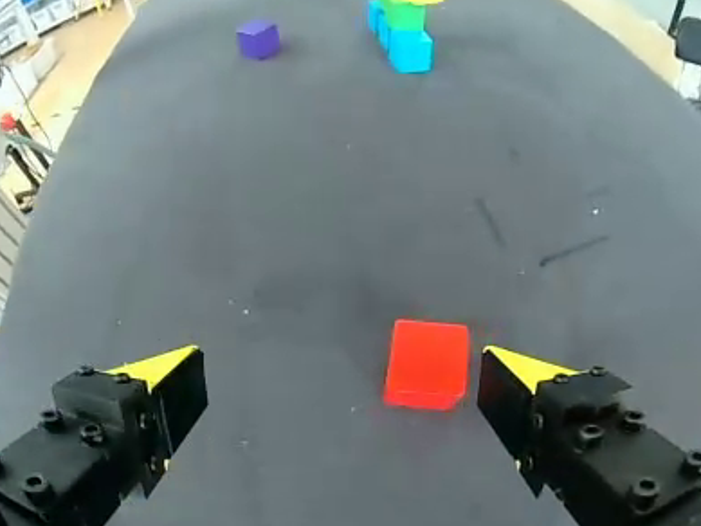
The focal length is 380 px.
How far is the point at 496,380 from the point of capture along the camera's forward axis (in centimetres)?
9.2

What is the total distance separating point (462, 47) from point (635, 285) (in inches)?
10.89

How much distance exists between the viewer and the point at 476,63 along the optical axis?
30.5cm

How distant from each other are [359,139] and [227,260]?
0.401 feet

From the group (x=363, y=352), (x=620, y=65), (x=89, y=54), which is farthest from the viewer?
(x=89, y=54)

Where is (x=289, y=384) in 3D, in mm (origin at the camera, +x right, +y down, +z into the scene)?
(-28, 57, 170)

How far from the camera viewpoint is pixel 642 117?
0.855 feet

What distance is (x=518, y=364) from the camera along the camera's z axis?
87 mm

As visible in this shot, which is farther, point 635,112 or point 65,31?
point 65,31

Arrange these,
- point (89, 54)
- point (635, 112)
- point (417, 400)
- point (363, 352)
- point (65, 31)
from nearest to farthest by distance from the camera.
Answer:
point (417, 400) → point (363, 352) → point (635, 112) → point (89, 54) → point (65, 31)

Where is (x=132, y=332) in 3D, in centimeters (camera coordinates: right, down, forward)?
(-12.1, 4.2, 18.6)

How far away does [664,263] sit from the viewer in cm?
18.5

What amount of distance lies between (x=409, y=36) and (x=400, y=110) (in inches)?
2.94

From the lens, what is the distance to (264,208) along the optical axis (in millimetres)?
227

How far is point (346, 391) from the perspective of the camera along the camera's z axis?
0.549 ft

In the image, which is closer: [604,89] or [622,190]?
[622,190]

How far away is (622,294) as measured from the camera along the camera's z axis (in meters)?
0.179

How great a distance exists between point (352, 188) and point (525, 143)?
0.133 meters

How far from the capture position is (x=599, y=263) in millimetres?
190

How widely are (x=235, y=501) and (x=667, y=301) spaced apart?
25.6 centimetres

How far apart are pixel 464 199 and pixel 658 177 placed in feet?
0.576

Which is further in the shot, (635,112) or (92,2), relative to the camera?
(92,2)

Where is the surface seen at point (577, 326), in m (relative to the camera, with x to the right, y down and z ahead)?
(0.118, 0.037, 0.173)
